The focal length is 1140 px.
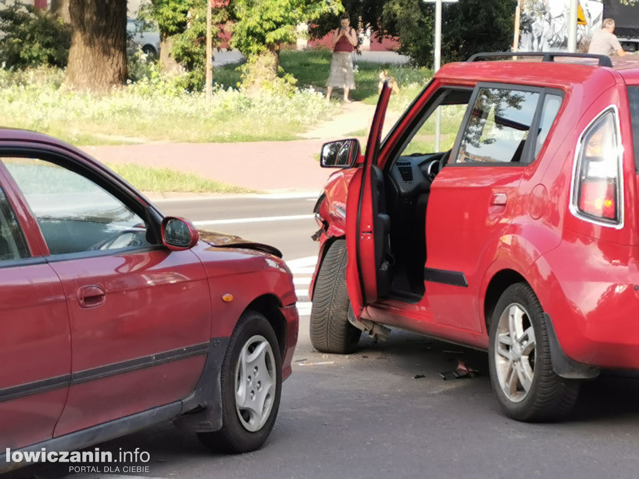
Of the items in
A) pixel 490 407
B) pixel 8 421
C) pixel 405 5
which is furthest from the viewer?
pixel 405 5

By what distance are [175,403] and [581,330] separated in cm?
188

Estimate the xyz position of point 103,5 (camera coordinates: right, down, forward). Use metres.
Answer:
(-5.73, -6.21, 30.33)

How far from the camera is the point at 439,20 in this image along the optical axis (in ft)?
61.2

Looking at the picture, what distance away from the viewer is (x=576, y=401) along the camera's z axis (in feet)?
20.8

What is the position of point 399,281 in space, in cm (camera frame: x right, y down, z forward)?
(50, 26, 712)

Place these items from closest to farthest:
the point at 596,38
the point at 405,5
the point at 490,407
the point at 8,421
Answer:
the point at 8,421 < the point at 490,407 < the point at 596,38 < the point at 405,5

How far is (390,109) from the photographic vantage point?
31.2 metres

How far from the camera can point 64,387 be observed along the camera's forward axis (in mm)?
4164

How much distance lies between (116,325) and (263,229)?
10147 mm

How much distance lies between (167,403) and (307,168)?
17.2 meters

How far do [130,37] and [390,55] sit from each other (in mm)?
21697

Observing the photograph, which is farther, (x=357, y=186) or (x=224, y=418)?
(x=357, y=186)

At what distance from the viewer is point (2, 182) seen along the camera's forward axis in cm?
414

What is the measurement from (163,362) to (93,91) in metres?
26.4

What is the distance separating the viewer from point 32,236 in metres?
4.19

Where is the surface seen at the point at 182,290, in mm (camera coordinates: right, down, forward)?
(-576, 214, 4809)

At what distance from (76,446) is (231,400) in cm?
96

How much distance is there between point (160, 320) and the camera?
4.68 m

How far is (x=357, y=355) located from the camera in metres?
7.67

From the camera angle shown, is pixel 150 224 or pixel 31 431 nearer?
pixel 31 431

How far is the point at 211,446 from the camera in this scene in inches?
204

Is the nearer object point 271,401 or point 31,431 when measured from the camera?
point 31,431
